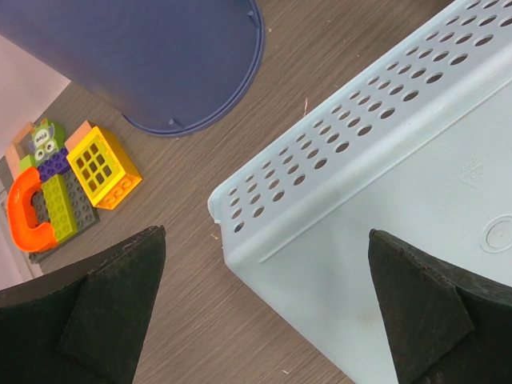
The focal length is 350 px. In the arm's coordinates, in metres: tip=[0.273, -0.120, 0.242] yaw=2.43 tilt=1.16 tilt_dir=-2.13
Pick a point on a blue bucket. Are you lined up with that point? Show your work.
Blue bucket: at (162, 55)
Where the gripper would land if it went straight down: (286, 243)
Offset right in the image ~ -0.146 m
Offset up in the image ~ 0.197 m
Image right, in the arm's axes = (cos(yaw), sin(yaw)) = (cos(2.43), sin(2.43)) = (-0.757, 0.653)
Image up, in the arm's axes = (-sin(yaw), cos(yaw)) = (-0.653, -0.757)
Move = offset right * image right + offset up * image up = -0.146 * (-0.757, 0.653) + 0.197 * (-0.653, -0.757) = (-0.018, -0.244) m
Goal = tip + move = (0.273, -0.120) + (-0.018, -0.244) = (0.255, -0.364) m
Length of the move = sqrt((-0.018)**2 + (-0.244)**2) = 0.245 m
Lined up (within 0.02 m)? 0.245 >= 0.02, so no
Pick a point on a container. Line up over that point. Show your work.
Container: at (450, 154)
Where the gripper would land if it went straight down: (286, 243)
Offset right in the image ~ 0.083 m
Offset up in the image ~ 0.044 m
Image right, in the arm's axes = (cos(yaw), sin(yaw)) = (cos(2.43), sin(2.43)) = (-0.757, 0.653)
Image up, in the arm's axes = (-sin(yaw), cos(yaw)) = (-0.653, -0.757)
Move = offset right * image right + offset up * image up = 0.083 * (-0.757, 0.653) + 0.044 * (-0.653, -0.757) = (-0.092, 0.021) m
Goal = tip + move = (0.273, -0.120) + (-0.092, 0.021) = (0.181, -0.099) m
Length of the move = sqrt((-0.092)**2 + 0.021**2) = 0.094 m
Lined up already (within 0.02 m)? 0.094 >= 0.02, so no
